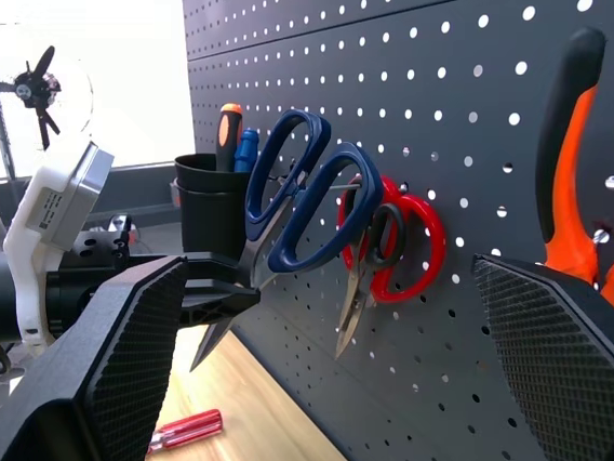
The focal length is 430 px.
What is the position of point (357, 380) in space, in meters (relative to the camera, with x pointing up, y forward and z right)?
(-0.130, 0.373, 0.043)

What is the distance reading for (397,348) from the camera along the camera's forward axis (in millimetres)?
315

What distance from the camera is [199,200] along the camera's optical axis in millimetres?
362

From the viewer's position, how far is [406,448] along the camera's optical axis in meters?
0.330

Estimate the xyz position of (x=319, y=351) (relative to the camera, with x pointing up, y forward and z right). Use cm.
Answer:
(-11.9, 42.4, 1.2)

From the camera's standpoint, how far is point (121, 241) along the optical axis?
225 millimetres

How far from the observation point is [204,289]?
0.796ft

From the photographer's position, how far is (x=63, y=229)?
0.178 meters

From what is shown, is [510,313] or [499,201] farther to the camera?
[499,201]

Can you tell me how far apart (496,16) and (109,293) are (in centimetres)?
21.1

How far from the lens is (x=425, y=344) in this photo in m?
0.287

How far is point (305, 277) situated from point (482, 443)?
0.672 ft

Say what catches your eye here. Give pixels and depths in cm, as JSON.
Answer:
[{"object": "small red-handled screwdriver", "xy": [186, 427], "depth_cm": 43.4}]

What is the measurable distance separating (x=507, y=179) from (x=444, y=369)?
0.131 m

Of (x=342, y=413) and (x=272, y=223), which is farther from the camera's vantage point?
(x=342, y=413)

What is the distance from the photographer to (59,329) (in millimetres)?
201

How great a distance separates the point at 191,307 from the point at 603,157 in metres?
0.205

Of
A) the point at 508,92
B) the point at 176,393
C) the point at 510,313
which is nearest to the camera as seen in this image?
the point at 510,313
